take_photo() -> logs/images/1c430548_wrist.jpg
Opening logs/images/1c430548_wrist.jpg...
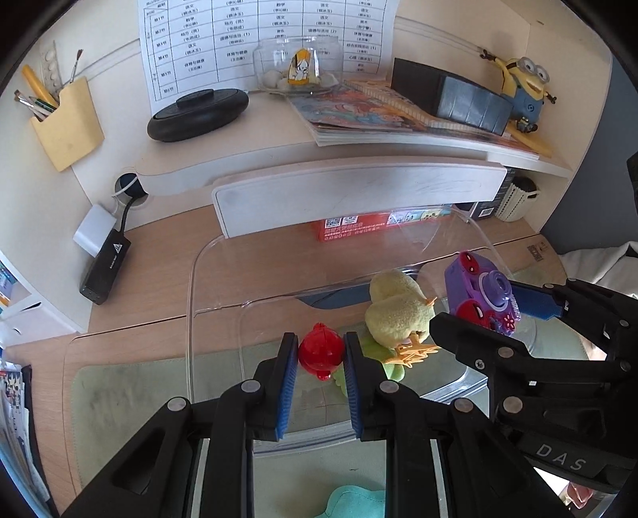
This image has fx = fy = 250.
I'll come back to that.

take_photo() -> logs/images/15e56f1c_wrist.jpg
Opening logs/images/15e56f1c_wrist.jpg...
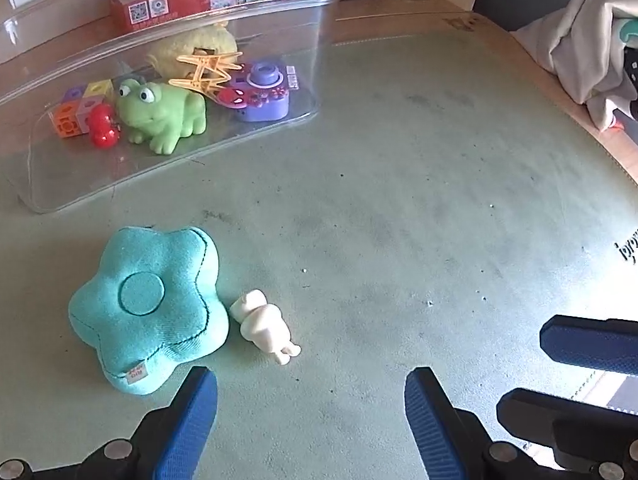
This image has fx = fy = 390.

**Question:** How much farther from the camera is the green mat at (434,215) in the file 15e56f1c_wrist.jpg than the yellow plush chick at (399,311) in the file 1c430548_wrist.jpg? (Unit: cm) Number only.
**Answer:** 4.4

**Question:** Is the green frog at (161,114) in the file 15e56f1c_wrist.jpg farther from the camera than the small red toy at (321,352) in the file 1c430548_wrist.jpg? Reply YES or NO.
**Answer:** YES.

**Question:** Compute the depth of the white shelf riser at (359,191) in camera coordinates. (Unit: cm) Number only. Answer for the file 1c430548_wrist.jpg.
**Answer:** 14.8

